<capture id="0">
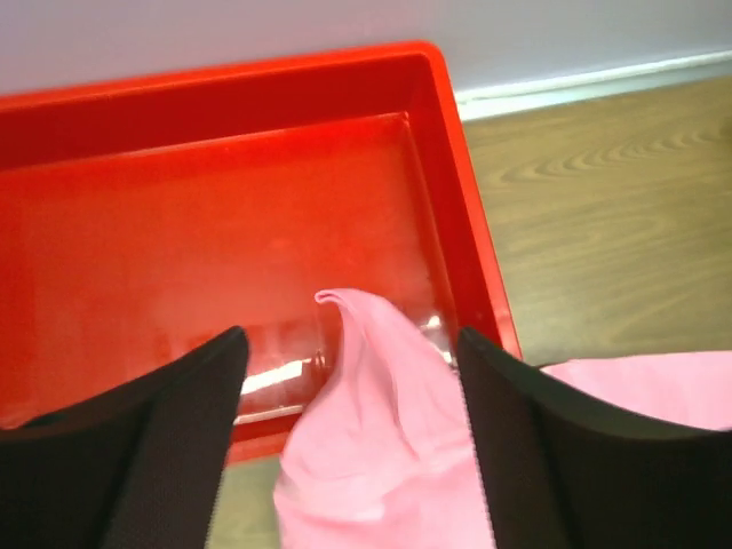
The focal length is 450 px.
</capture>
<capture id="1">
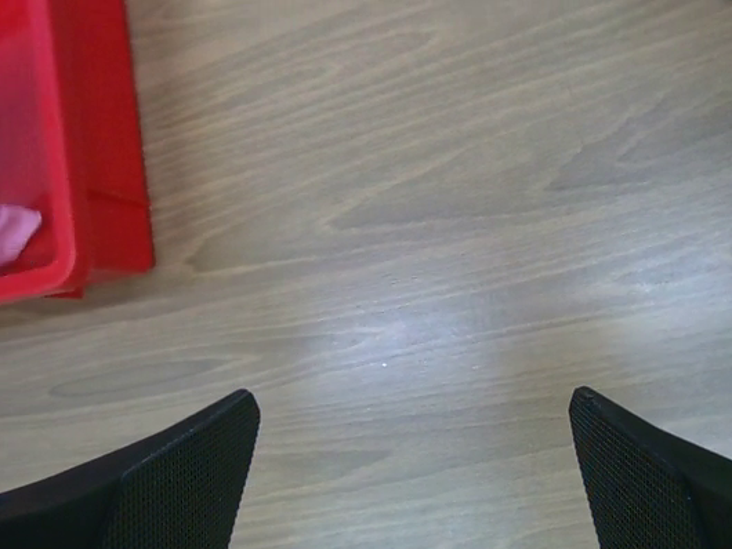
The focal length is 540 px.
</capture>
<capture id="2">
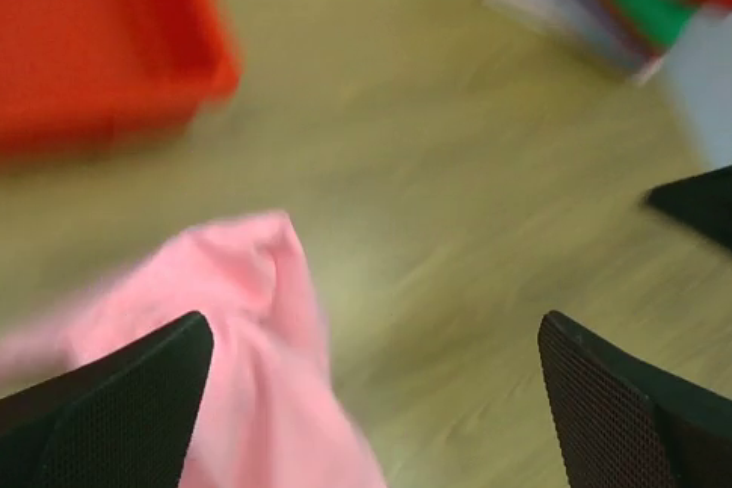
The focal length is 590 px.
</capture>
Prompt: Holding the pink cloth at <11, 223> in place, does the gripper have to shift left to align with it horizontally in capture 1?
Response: yes

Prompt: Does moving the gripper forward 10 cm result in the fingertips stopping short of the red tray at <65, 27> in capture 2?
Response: yes

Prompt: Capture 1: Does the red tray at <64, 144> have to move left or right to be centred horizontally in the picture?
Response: right

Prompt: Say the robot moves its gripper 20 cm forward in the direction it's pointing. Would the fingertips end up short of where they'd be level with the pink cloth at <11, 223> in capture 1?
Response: yes

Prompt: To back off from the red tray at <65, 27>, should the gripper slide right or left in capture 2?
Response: right

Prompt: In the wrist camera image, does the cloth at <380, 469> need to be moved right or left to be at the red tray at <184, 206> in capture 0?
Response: left

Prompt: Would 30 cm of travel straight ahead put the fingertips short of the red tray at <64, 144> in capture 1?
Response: no

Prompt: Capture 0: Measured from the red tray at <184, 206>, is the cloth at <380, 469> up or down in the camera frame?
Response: down

